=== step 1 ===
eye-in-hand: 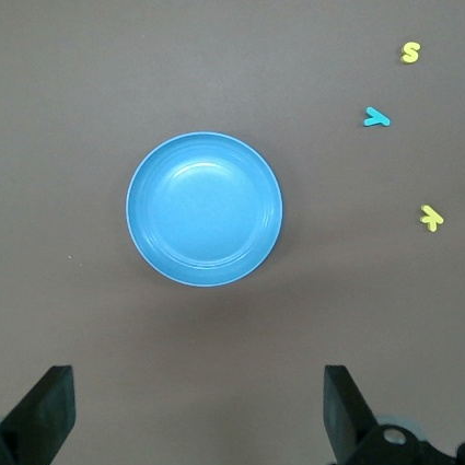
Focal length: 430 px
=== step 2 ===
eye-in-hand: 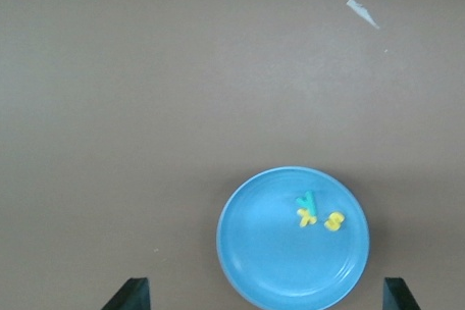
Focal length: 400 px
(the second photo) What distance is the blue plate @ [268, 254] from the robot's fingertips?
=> 38.1 centimetres
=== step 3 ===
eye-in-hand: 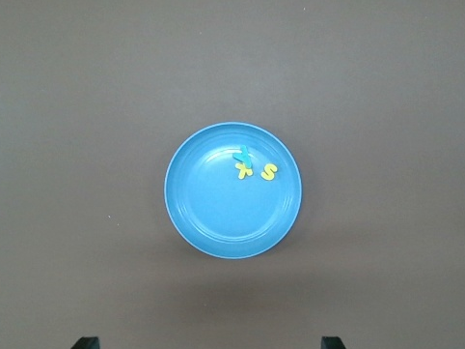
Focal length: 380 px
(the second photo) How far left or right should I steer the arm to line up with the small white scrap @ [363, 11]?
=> right by 10.2 centimetres
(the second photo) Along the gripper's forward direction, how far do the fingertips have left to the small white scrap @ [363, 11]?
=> 37.0 centimetres
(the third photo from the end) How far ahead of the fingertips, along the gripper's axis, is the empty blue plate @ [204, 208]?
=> 39.2 centimetres
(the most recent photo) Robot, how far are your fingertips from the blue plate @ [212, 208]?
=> 39.8 centimetres
